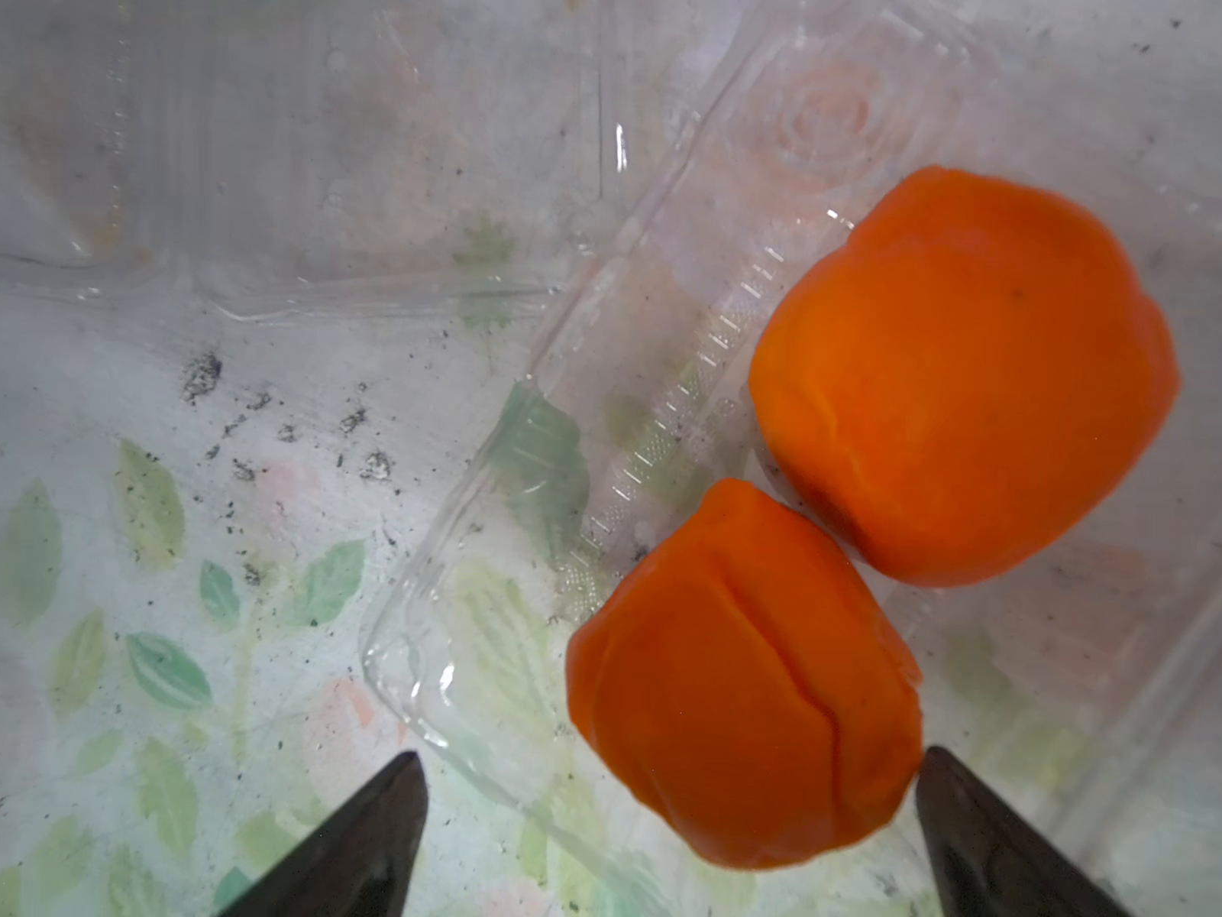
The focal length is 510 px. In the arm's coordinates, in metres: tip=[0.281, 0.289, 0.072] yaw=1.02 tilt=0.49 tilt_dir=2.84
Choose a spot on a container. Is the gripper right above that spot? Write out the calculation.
Container: pixel (1070, 654)
Where the gripper would land: (673, 758)
Offset right in the picture ~ 0.106 m
Offset up in the picture ~ 0.004 m
Picture right, in the arm's axes = (cos(yaw), sin(yaw)) = (cos(1.02), sin(1.02)) = (0.523, 0.852)
Picture up, in the arm's axes = (-sin(yaw), cos(yaw)) = (-0.852, 0.523)
Move = offset right * picture right + offset up * picture up = 0.106 * (0.523, 0.852) + 0.004 * (-0.852, 0.523) = (0.052, 0.092) m
Goal = tip + move = (0.281, 0.289) + (0.052, 0.092) = (0.333, 0.381) m
Length of the move = sqrt(0.052**2 + 0.092**2) = 0.106 m
Lined up (within 0.02 m)? 0.106 >= 0.02, so no
